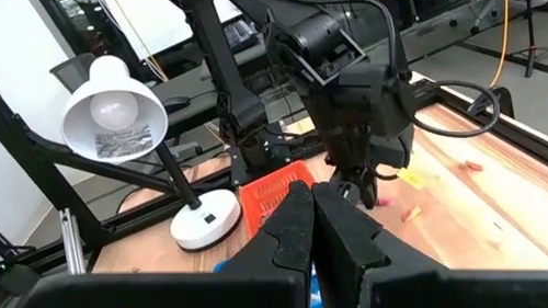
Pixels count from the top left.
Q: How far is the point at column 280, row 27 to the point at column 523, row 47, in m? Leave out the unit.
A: 2.72
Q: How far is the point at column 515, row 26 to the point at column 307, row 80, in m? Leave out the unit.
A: 3.11
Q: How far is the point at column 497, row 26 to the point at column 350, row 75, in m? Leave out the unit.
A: 3.19
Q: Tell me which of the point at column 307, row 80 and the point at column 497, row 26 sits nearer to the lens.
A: point at column 307, row 80
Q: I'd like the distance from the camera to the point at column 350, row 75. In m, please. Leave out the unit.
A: 0.37
